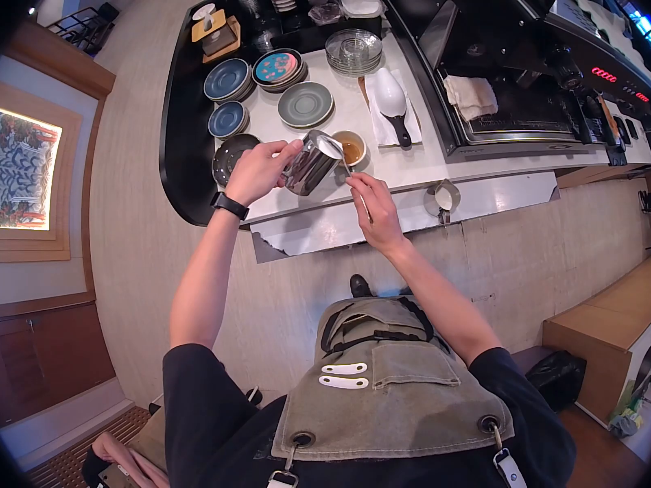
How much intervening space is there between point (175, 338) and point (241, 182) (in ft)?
0.806

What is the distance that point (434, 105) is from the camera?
0.457m

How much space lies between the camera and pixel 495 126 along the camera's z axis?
389 mm

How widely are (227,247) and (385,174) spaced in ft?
1.277

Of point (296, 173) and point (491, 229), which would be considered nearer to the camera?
point (296, 173)

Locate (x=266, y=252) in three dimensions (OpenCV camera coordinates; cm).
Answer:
(-16.1, 2.2, 67.0)

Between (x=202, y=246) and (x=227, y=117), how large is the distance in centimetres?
45.0

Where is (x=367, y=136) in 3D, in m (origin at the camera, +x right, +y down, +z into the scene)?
(0.100, -0.257, 0.557)

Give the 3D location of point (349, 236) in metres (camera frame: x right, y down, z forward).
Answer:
(0.062, -0.019, 0.650)

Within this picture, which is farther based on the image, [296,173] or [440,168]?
[440,168]

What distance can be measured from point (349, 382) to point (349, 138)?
0.491 m

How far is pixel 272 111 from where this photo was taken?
23.45 inches

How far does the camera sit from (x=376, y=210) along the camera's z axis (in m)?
0.406

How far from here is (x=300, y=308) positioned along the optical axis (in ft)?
4.815

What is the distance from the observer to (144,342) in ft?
5.353

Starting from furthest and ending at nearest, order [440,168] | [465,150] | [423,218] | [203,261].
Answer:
[423,218] > [440,168] > [465,150] > [203,261]

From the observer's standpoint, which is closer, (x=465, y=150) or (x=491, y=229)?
(x=465, y=150)

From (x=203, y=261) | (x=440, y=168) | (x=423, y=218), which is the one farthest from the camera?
(x=423, y=218)

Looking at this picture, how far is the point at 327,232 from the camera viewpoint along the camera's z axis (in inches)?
25.58

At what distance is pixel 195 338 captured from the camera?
30.4cm

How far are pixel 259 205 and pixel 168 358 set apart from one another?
0.425 meters

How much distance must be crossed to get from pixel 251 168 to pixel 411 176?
372 millimetres

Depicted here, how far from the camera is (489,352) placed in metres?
0.292
